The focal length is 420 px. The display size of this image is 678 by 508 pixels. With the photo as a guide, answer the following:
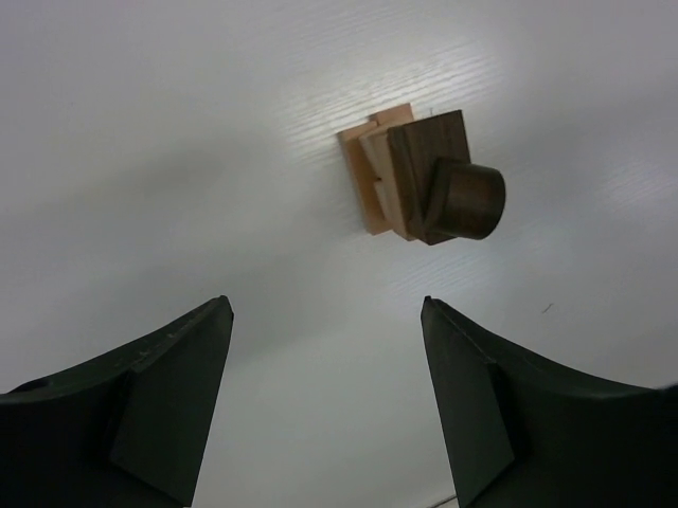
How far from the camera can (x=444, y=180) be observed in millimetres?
186

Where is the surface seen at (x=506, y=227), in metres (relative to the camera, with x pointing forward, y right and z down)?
(0.321, 0.127, -0.021)

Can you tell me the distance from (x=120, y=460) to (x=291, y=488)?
313 mm

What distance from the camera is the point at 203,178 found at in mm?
277

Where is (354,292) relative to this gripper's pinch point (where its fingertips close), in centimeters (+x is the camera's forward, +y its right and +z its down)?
(16.4, 1.5, 1.0)

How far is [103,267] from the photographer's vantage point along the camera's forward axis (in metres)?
0.280

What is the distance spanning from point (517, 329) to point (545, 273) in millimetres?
51

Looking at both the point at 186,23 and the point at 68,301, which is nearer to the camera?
the point at 186,23

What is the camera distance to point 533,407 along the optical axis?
0.064 m

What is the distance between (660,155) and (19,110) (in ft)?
1.497

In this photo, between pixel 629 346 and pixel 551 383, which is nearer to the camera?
pixel 551 383

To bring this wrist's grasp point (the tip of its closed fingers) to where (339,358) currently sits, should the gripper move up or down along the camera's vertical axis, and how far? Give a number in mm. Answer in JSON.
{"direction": "down", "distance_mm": 63}

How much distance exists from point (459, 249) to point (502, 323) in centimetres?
7.7

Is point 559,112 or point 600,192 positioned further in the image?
point 600,192

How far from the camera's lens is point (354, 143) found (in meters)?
0.275

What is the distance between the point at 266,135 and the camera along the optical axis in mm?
277

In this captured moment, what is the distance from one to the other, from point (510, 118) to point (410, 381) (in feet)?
0.714

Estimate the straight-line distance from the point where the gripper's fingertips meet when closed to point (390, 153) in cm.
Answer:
10.6

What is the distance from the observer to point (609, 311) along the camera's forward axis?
1.164ft

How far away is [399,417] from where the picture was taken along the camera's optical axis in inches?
13.63

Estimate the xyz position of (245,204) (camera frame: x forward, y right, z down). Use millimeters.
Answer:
(285, -67, -34)

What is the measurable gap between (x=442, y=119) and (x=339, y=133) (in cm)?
10.6

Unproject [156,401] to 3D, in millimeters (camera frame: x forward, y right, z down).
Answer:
(91, -41, 32)

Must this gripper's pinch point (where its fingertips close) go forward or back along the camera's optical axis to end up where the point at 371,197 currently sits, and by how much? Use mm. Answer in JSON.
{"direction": "forward", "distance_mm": 136}

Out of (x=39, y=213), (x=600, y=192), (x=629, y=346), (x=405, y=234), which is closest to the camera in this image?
(x=405, y=234)

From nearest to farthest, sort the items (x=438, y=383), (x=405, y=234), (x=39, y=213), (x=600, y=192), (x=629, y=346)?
(x=438, y=383) → (x=405, y=234) → (x=39, y=213) → (x=600, y=192) → (x=629, y=346)

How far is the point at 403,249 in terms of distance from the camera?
1.021 feet
